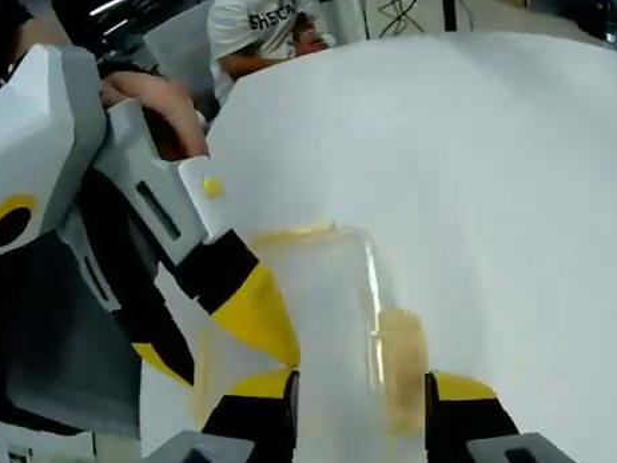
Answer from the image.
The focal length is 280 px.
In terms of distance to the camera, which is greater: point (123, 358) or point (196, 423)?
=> point (123, 358)
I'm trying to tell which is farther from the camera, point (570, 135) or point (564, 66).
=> point (564, 66)
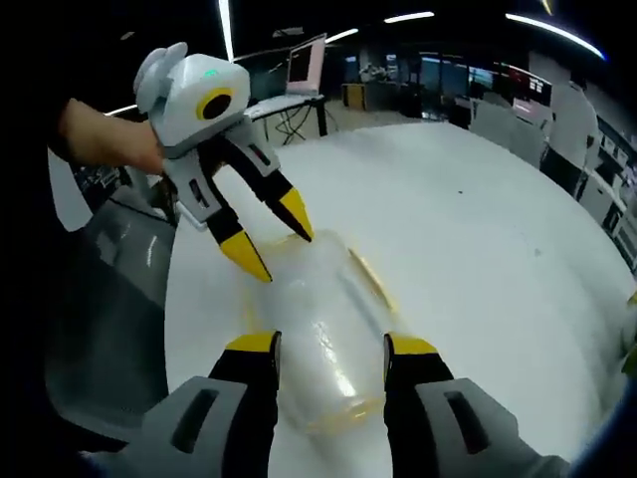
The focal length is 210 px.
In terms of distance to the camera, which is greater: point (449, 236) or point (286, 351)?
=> point (449, 236)
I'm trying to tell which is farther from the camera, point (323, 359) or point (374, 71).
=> point (374, 71)
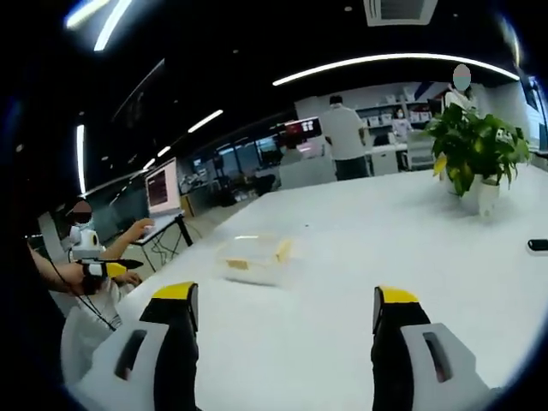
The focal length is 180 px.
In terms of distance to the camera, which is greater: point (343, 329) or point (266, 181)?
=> point (266, 181)
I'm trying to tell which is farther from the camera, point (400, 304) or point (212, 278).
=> point (212, 278)
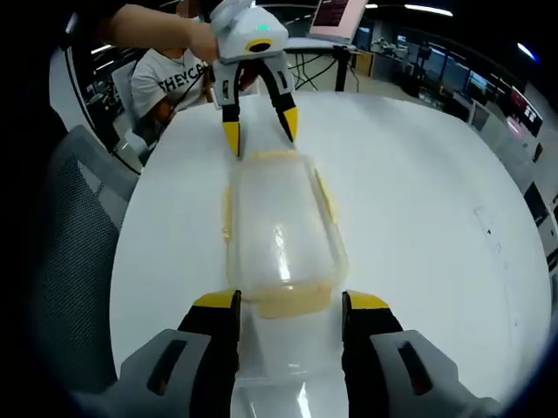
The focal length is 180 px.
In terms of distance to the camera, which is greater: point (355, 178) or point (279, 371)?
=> point (355, 178)
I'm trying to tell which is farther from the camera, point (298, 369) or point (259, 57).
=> point (259, 57)
